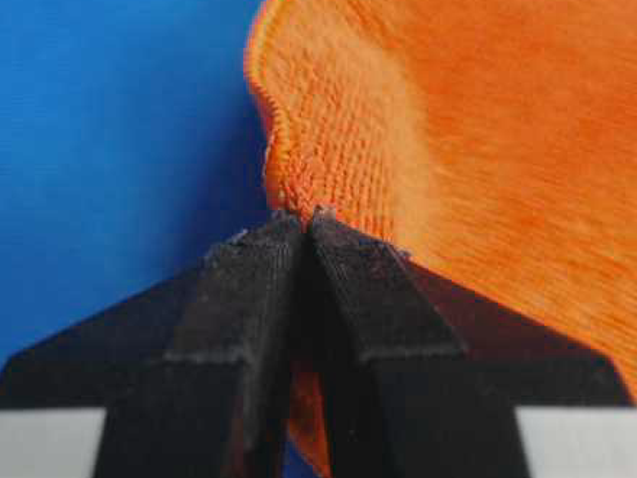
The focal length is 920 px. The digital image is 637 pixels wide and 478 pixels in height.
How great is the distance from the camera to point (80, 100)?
23.6 cm

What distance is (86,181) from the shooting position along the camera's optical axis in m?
0.229

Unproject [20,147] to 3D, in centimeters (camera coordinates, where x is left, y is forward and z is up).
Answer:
(7.6, 22.9, 2.3)

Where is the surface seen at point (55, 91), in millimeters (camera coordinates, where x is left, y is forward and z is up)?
(68, 235, 38)

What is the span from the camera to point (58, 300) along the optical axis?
219 millimetres

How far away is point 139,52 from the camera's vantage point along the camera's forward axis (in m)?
0.242

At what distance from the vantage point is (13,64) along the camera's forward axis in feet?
0.775

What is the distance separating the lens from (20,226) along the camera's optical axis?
223mm

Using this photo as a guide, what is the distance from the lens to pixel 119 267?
22.3 cm

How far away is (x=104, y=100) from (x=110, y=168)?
0.063 ft

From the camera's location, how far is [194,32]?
246 mm

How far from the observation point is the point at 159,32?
245 millimetres

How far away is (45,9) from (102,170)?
5.0 cm

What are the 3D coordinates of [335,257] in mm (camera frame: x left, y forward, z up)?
(-2, 121, -2)

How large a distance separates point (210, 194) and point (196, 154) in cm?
1.2

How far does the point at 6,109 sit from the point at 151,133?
0.124ft
